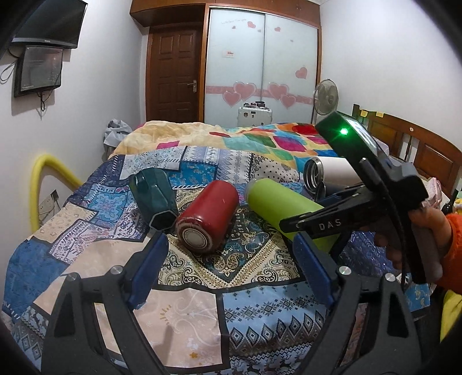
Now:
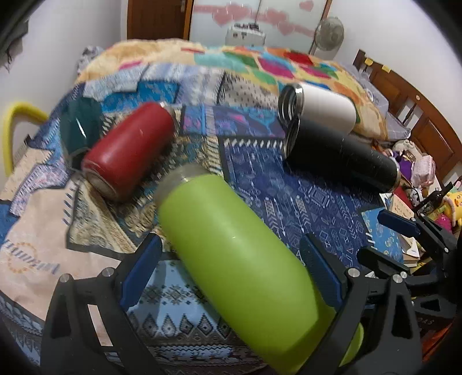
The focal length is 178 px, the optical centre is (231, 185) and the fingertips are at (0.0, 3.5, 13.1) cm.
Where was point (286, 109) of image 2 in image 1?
[309, 179]
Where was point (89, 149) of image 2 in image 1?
[171, 212]
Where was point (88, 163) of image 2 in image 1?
[190, 220]
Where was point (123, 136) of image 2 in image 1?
[208, 203]
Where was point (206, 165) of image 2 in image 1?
[266, 227]
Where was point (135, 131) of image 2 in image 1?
[218, 200]
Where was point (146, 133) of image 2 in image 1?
[226, 202]
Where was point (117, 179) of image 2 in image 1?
[214, 233]
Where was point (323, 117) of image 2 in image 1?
[341, 179]
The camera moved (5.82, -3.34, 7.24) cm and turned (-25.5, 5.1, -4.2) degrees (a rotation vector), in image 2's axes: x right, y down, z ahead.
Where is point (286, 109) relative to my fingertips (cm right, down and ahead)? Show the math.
Match in image 1: (309, 179)
Lens distortion: too large to triangulate
Depth ≈ 27.3 cm
Right of the camera ≈ 9.4 cm
Down from the camera ≈ -13.0 cm
Offset = (right, down, depth) - fingertips = (9.4, -13.0, 27.3) - (0.0, 3.5, 13.1) = (9.4, -16.5, 14.2) cm
Would closing now pinch that exact spot? no
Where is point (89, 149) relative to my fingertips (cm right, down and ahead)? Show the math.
Match in image 1: (171, 212)
Lens distortion: too large to triangulate
Depth ≈ 15.2 cm
Right of the camera ≈ -16.3 cm
Down from the camera ≈ -4.2 cm
Offset = (right, down, depth) - fingertips = (-16.3, -4.2, 15.2) - (0.0, 3.5, 13.1) = (-16.3, -7.7, 2.1) cm
Would closing now pinch that exact spot? no
